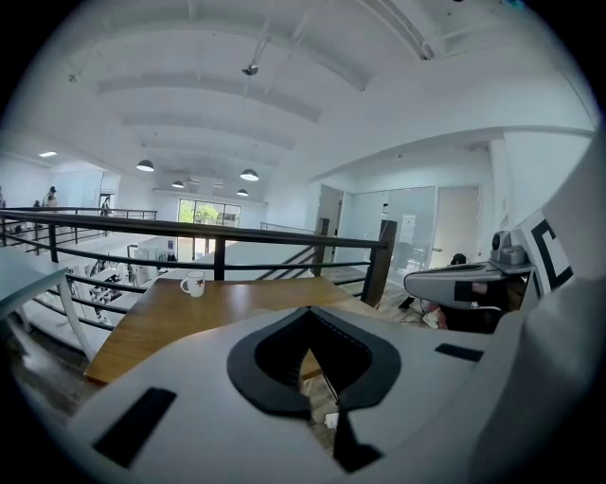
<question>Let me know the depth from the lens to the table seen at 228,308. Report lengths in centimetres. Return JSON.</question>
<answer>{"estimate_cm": 48.8}</answer>
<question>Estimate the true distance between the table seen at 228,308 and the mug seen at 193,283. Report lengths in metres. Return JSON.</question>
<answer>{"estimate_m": 0.189}</answer>
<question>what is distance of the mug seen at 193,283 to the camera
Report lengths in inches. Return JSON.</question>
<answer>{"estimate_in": 19.6}</answer>
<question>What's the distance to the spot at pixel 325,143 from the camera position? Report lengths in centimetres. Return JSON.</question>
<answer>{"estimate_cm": 272.6}</answer>
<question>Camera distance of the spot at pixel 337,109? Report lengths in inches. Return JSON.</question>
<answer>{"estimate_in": 93.8}</answer>
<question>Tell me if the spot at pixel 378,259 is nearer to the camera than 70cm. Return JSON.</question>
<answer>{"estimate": false}</answer>
